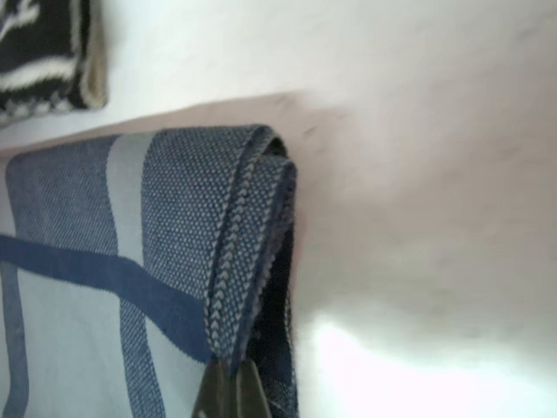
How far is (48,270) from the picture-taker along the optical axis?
16.7 centimetres

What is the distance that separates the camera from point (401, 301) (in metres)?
0.131

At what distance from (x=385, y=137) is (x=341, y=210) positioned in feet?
0.112

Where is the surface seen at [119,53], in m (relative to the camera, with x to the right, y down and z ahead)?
(-0.102, -0.093, 0.172)

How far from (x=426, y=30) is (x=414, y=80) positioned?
0.68 inches

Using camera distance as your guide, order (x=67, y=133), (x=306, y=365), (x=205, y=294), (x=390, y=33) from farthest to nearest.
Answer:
(x=67, y=133) → (x=306, y=365) → (x=390, y=33) → (x=205, y=294)

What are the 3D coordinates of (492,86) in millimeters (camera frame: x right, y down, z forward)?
(76, -41, 117)

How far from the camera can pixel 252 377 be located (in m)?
0.080

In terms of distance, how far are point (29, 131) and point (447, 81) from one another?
278 mm

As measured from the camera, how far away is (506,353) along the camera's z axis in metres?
0.121

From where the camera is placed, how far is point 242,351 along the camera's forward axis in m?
0.090

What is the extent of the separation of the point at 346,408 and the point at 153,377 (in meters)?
0.094

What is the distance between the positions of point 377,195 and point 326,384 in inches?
3.47

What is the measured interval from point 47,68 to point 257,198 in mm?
146

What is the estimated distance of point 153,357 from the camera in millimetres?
129

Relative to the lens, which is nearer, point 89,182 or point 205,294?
point 205,294

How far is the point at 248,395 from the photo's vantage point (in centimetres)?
7.4

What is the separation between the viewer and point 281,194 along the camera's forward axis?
103mm

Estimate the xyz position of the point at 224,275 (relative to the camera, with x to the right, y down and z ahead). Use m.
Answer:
(-0.019, 0.021, 0.098)

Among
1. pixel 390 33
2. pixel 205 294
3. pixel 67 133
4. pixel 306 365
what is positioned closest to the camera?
pixel 205 294

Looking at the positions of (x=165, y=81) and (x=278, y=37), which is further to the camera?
(x=165, y=81)

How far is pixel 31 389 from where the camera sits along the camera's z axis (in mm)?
188
